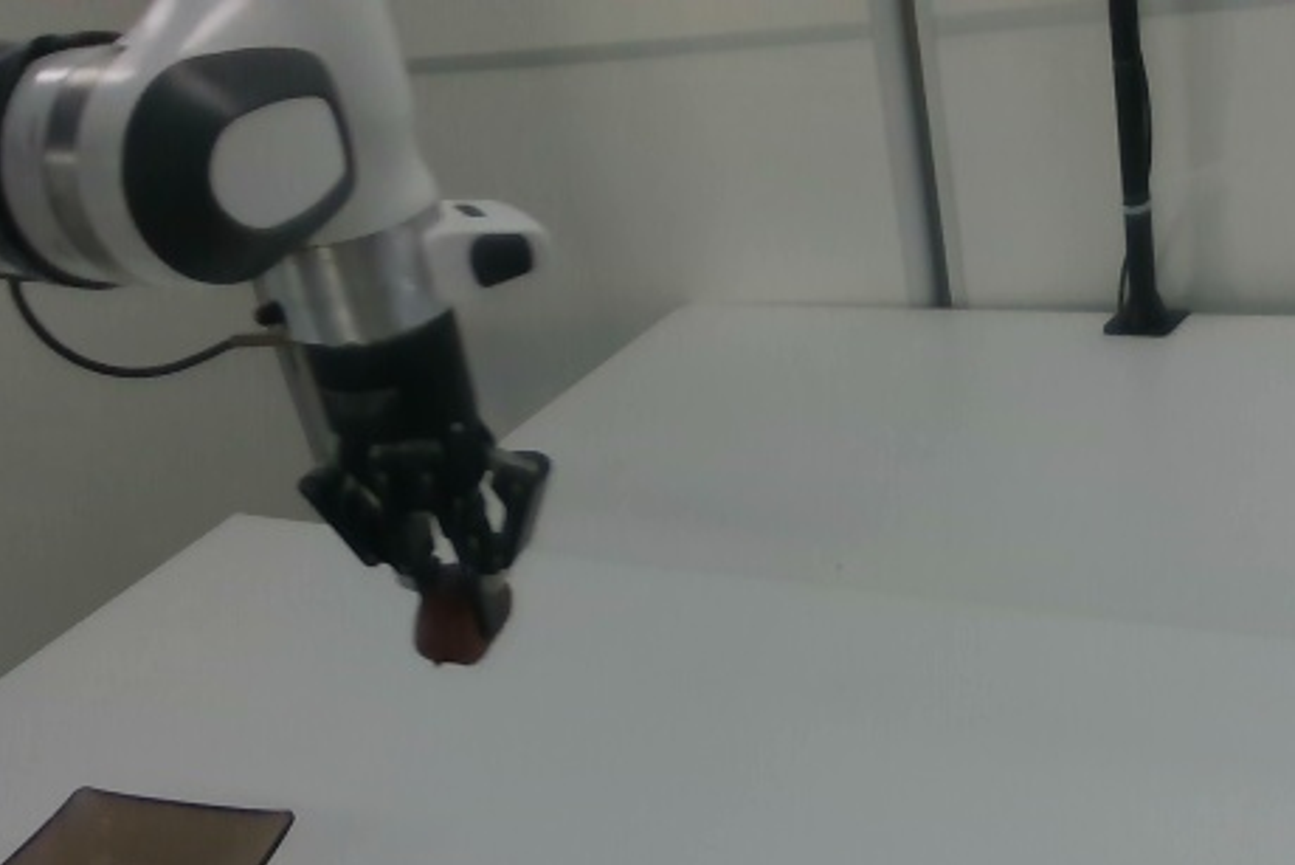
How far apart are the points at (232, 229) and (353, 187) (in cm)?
8.6
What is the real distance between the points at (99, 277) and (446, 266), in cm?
15.5
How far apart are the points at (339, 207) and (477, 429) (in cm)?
13.7
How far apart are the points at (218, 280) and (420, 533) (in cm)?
22.9
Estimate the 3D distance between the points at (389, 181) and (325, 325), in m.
0.072
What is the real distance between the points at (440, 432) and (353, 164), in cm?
14.2
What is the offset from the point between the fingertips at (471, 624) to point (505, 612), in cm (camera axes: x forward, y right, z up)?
-1.7, 2.1, 0.6
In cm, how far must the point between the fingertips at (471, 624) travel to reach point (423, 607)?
2.8
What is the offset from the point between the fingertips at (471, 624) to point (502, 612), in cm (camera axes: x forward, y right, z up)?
-2.0, 2.0, 0.5
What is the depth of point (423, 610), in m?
0.919
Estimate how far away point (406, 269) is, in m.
0.788
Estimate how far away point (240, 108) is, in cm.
67.7
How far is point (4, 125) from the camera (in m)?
0.692
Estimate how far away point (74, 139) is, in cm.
67.3
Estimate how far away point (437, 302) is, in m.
0.808
